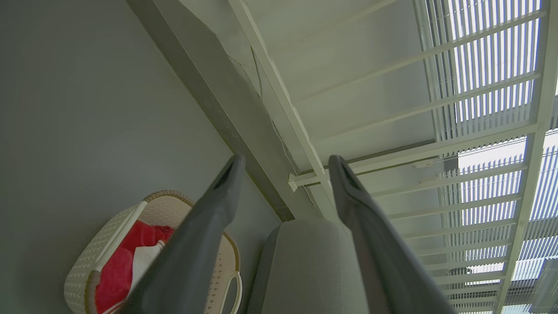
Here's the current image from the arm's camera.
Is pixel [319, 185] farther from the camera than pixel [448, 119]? Yes.
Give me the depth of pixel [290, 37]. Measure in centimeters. About 81.4 centimeters.
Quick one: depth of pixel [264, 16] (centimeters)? About 75.4 centimeters.
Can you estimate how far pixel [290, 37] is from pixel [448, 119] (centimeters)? About 69.2 centimeters.
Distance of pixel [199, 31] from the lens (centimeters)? About 69.9 centimeters.
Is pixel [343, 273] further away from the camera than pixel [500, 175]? No.
